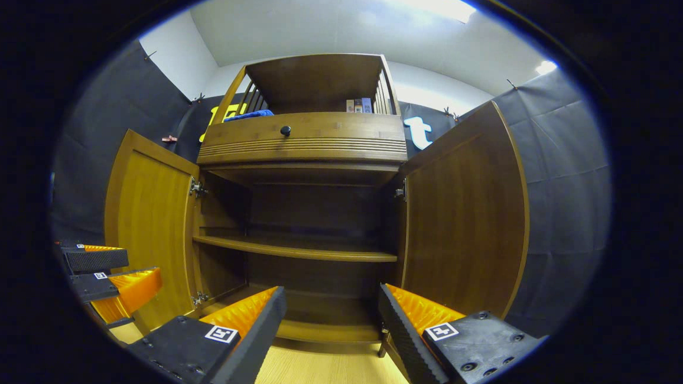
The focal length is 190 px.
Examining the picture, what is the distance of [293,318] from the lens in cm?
48.7

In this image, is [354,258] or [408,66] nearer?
[354,258]

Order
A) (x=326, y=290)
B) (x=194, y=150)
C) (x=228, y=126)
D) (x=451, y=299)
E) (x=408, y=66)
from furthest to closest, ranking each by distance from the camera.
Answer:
(x=408, y=66), (x=194, y=150), (x=326, y=290), (x=228, y=126), (x=451, y=299)

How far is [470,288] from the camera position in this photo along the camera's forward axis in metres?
0.16

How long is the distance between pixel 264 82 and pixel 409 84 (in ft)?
4.07

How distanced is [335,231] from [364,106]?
61.8 cm

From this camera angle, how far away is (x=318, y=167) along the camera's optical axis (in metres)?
0.43

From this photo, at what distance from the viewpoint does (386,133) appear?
1.424ft

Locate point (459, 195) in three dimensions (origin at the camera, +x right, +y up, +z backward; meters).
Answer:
(0.156, -0.002, -0.215)

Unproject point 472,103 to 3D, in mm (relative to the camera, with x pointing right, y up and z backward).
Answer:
(1324, 1026, -1357)

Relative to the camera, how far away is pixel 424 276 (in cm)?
27.1

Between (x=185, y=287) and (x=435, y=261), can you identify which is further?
(x=185, y=287)

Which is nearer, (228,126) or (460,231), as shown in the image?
(460,231)

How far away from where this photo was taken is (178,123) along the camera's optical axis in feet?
2.77

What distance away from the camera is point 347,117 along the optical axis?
45.2 cm

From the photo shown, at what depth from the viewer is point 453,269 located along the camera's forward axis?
20.1 cm

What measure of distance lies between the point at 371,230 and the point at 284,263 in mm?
393

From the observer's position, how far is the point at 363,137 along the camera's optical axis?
1.416ft

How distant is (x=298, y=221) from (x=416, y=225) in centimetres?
50.5

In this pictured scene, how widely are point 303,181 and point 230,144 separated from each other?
0.27 metres

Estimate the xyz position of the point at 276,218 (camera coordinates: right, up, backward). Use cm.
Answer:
(-26.2, -12.2, -73.1)

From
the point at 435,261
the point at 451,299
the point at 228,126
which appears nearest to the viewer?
the point at 451,299

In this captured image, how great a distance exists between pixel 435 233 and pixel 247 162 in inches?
17.57
